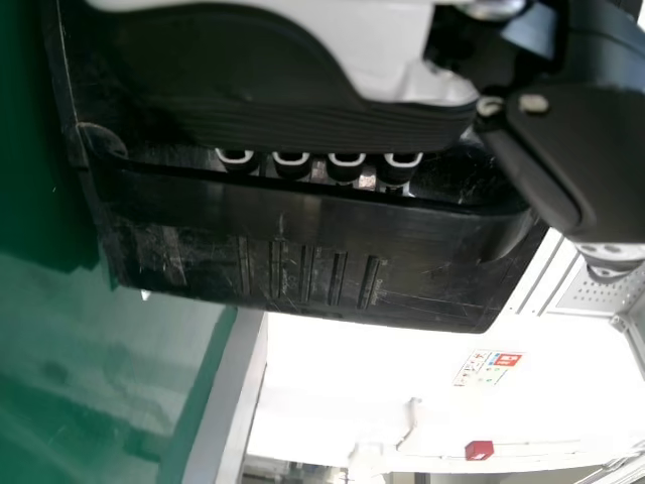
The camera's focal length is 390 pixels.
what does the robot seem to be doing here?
Reaching into a black bin, likely to pick parts

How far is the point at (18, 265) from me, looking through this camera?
141 mm

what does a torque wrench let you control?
How tightly a fastener is turned

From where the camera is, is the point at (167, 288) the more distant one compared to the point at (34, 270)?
Yes

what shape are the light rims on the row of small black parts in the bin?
U-shaped

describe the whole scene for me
A scuffed black plastic bin sits against a green surface, with a row of small black parts with light rims inside it. Black and white gripper or robot hardware hangs over the bin. The view is tilted, and behind it is a bright white area with a small printed label and a red box.

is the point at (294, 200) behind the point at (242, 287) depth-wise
No

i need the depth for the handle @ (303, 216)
121 mm

